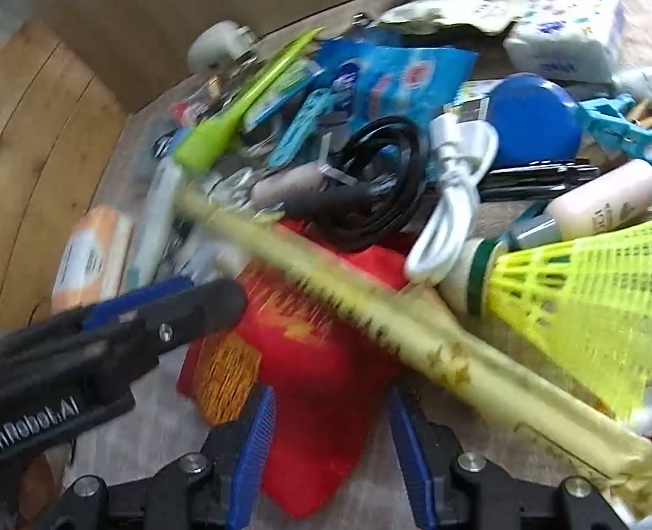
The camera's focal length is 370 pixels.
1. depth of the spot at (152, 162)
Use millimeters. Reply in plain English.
Roughly 320 millimetres.
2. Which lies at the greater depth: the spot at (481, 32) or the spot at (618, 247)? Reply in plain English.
My answer is the spot at (481, 32).
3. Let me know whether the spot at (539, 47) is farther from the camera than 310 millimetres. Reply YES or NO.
NO
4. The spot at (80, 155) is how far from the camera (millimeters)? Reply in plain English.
I'd estimate 434 millimetres.
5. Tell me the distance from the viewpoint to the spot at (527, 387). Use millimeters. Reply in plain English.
81 millimetres, roughly.
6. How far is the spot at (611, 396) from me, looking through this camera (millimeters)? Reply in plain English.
Looks like 74 millimetres.
